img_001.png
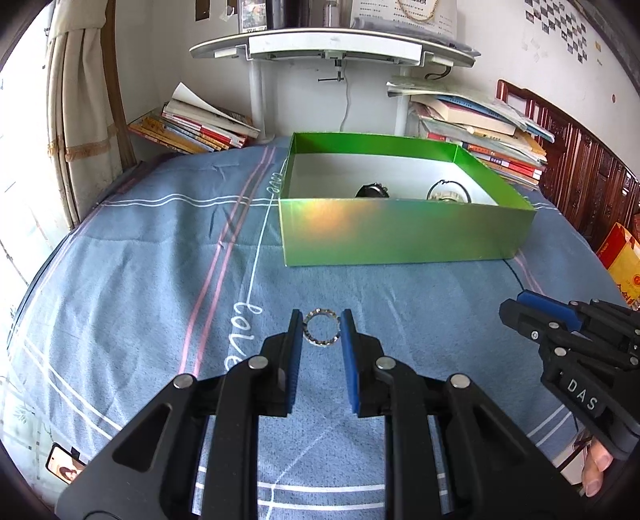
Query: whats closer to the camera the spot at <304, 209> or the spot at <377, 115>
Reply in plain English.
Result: The spot at <304, 209> is closest.
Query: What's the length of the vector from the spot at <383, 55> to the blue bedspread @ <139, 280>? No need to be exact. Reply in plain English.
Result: 427 millimetres or so.
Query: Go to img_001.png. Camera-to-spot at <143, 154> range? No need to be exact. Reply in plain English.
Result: Estimated at 459 millimetres.
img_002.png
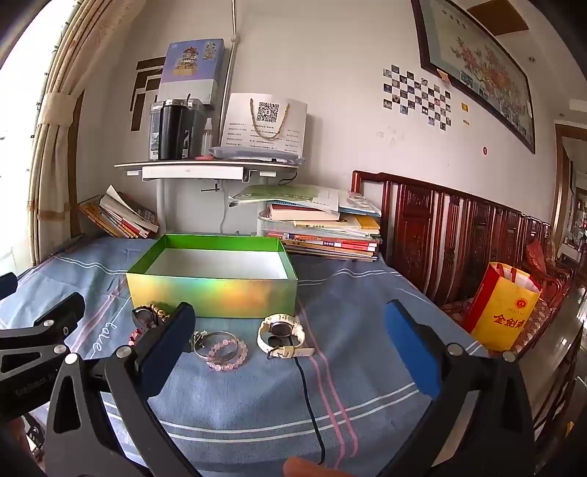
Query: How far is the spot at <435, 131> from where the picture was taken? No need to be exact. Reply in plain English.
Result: 801 millimetres.
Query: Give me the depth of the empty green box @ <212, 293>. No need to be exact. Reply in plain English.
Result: The camera is 316 millimetres from the empty green box @ <212, 293>.
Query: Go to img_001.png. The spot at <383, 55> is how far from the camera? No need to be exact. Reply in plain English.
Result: The depth is 258 millimetres.
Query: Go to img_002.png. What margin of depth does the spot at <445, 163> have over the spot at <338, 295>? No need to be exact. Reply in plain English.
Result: 424 millimetres more distance.
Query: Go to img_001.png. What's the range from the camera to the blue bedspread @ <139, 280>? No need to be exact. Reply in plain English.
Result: I'd estimate 214 millimetres.
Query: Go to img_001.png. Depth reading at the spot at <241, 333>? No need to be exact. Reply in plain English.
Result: Approximately 179 millimetres.
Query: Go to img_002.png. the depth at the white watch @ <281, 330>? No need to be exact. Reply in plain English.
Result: That's 305 millimetres.
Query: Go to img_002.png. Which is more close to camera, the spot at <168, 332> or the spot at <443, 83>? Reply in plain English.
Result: The spot at <168, 332> is in front.
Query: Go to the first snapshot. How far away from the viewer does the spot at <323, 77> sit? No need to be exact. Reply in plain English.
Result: 497 millimetres, roughly.
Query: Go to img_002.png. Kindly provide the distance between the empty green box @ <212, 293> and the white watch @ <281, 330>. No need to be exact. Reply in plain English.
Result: Roughly 115 millimetres in a straight line.
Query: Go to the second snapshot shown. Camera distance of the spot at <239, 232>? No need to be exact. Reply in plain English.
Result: Looks like 805 millimetres.
